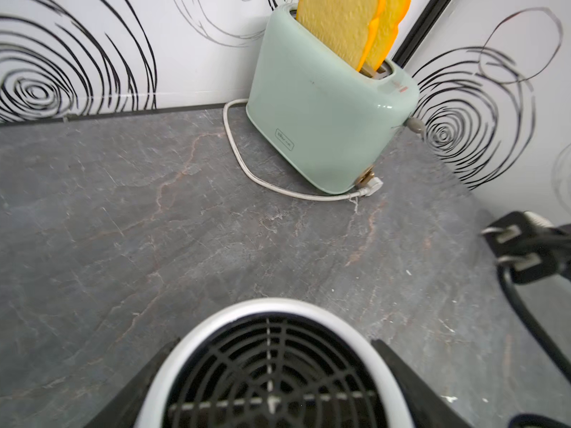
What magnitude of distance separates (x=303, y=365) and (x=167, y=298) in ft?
0.72

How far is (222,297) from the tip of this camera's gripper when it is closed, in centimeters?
18.6

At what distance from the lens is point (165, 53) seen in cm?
35.1

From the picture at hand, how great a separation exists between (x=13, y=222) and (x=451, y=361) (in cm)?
53.6

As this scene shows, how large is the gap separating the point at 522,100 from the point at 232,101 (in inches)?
23.41

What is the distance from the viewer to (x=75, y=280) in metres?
0.22

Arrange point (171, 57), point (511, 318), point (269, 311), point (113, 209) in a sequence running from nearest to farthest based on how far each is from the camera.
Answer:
point (269, 311) < point (113, 209) < point (171, 57) < point (511, 318)

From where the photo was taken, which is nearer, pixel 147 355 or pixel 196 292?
pixel 147 355

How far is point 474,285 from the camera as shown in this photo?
423 millimetres

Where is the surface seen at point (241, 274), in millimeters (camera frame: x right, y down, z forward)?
(-54, 69, 285)

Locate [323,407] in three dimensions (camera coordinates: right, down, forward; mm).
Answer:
(10, 47, 62)

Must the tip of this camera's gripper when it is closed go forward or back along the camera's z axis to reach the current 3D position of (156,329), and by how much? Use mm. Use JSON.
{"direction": "forward", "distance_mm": 132}

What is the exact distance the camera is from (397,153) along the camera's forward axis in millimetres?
559

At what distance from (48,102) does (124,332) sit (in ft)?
1.03

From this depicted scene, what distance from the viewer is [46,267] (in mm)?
218

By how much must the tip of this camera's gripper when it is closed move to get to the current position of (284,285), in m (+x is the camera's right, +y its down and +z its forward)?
(0.004, 0.032, 0.204)

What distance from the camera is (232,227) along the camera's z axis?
0.31 meters

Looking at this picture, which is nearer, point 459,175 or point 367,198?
point 367,198

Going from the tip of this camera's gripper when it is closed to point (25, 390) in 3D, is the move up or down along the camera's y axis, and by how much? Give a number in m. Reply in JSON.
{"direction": "down", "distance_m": 0.078}

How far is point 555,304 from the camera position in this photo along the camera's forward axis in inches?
18.69

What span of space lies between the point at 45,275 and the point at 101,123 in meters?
0.20

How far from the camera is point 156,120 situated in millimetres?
359

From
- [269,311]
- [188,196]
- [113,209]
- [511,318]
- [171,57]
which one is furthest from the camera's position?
[511,318]

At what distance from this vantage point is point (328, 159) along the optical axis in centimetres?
35.1

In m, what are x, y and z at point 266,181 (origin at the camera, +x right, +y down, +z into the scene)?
(-0.032, -0.048, 0.375)

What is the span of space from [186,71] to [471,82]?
0.63m
